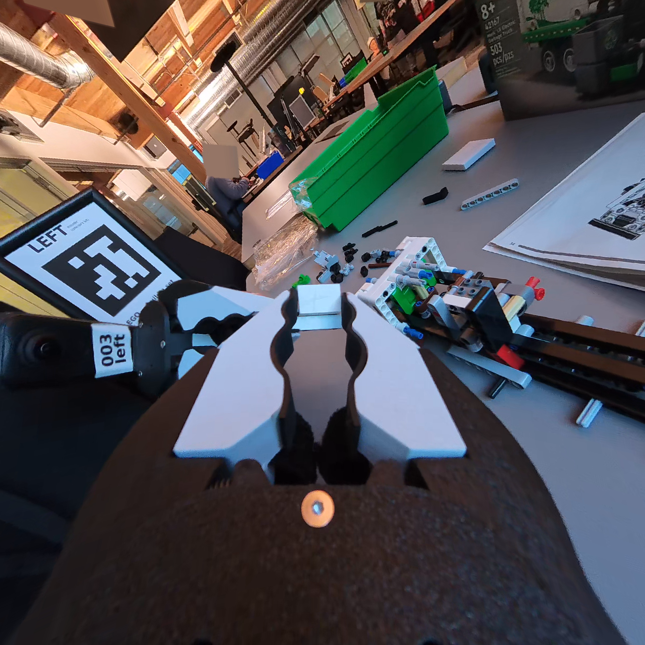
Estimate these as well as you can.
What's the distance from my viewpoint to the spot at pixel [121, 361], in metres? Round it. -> 0.21 m.
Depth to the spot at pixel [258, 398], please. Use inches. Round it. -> 3 in.
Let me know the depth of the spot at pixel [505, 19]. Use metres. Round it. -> 0.30 m.
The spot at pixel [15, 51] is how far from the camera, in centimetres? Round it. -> 218 cm.
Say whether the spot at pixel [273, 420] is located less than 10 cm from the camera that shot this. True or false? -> True.
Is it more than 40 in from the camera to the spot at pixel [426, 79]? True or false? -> False.
